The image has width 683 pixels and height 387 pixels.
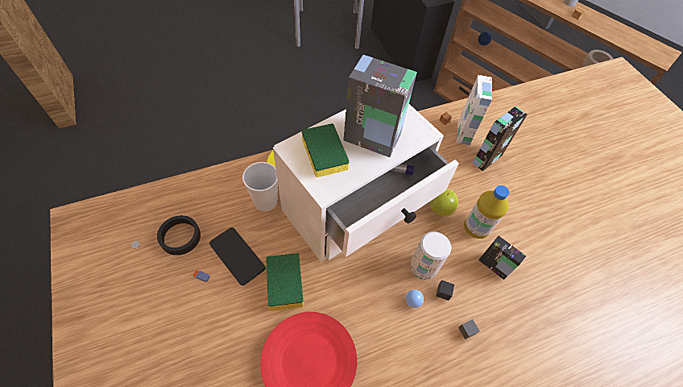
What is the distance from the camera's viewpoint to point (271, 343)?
83.7 cm

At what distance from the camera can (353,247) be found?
2.660 ft

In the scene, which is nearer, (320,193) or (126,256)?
(320,193)

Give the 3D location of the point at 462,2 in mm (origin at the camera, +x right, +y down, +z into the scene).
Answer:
(588, -923, 1969)

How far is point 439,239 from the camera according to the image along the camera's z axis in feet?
2.84

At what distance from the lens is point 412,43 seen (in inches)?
90.01

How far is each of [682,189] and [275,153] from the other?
112.2cm

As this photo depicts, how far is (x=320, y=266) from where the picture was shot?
95.1 cm

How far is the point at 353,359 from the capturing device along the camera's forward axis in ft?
2.71

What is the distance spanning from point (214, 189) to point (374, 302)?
49.6cm

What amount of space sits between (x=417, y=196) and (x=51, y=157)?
2.04 m

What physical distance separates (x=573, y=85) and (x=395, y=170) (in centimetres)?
81.3

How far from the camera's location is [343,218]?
87.2 cm

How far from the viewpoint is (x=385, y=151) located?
0.81 metres

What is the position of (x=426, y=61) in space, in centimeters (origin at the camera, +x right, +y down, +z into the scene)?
(49.7, -77.0, 237.4)

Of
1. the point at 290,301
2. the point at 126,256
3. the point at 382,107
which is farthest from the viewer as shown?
the point at 126,256

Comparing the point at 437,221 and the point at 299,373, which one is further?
the point at 437,221
